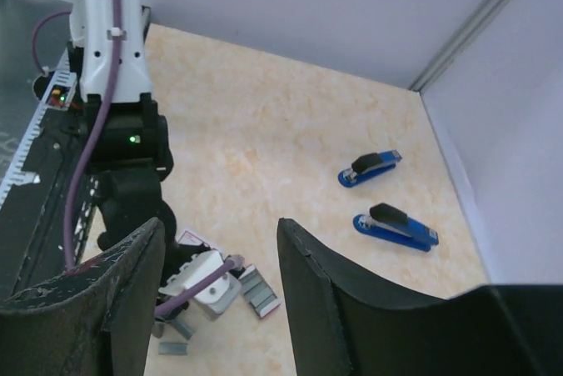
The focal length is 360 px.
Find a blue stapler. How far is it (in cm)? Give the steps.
Location: (386, 223)
Endpoints: (360, 214), (437, 237)
Span in the image = sqrt((437 - 360)**2 + (237 - 214)**2) = 80 px
Real span ~ 13.8 cm
Distance = focal length * real span / span in the image = 360 * 13.8 / 80 = 62.1 cm
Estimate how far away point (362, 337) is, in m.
0.059
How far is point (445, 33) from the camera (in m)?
0.858
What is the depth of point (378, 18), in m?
0.835
